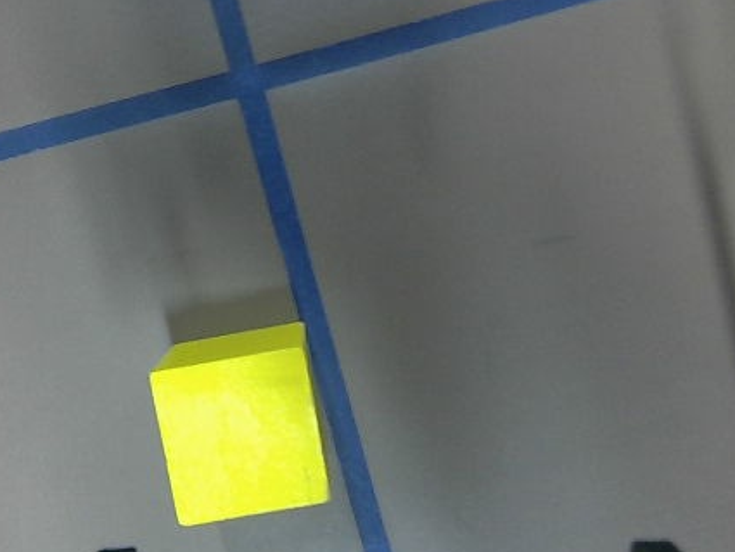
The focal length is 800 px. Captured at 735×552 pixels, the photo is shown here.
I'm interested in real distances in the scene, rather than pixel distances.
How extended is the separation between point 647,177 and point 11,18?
0.240 meters

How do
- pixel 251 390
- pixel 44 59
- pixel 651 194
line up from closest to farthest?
1. pixel 251 390
2. pixel 44 59
3. pixel 651 194

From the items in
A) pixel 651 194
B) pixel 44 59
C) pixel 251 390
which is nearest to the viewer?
pixel 251 390

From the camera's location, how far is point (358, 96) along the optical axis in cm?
29.3

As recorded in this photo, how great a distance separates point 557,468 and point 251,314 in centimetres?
13.1

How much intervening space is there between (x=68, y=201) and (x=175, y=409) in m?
0.094

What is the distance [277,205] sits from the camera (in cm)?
29.4

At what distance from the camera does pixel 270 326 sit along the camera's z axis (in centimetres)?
29.8

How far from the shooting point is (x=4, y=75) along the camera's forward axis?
0.928 feet

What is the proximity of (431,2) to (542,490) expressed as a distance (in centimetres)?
18.7

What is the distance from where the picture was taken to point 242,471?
25.2cm

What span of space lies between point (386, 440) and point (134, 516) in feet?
0.330

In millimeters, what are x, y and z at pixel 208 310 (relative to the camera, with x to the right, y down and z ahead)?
(-59, 13, 296)

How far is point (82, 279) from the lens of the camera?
0.956 feet

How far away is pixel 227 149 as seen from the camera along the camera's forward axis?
0.291m

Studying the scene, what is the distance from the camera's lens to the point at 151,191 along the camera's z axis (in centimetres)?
29.1

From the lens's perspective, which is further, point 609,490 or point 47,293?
point 609,490

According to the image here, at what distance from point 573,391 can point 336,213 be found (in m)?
0.112

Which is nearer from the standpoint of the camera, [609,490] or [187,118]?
[187,118]

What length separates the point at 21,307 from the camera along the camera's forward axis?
0.291 meters

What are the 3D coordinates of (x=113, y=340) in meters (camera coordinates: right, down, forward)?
(-0.095, 0.024, 0.294)

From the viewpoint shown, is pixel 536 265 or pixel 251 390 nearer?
pixel 251 390

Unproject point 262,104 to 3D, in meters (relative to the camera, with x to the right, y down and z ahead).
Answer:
(-0.039, -0.062, 0.291)
